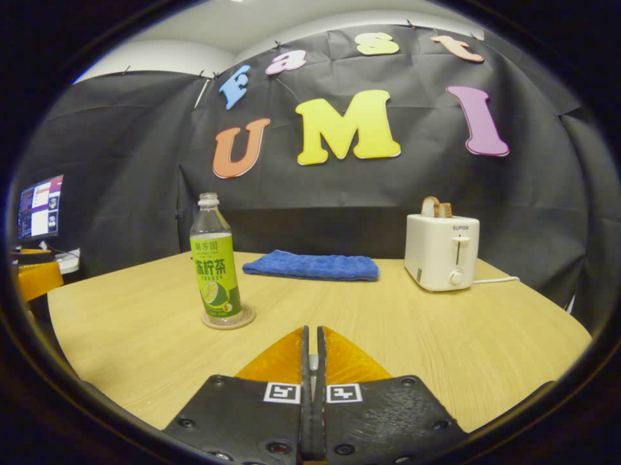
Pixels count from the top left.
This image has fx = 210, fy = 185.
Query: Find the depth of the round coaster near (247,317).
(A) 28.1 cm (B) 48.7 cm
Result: (A) 28.1 cm
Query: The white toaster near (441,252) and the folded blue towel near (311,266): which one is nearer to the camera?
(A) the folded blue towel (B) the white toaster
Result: (B) the white toaster
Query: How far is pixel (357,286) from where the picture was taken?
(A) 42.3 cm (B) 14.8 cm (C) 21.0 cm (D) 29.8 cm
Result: (A) 42.3 cm
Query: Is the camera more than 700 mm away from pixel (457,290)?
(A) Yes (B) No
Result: (B) No
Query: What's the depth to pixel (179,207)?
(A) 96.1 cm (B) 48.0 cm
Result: (A) 96.1 cm
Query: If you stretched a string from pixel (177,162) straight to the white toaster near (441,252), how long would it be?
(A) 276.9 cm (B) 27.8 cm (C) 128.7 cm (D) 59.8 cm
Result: (C) 128.7 cm
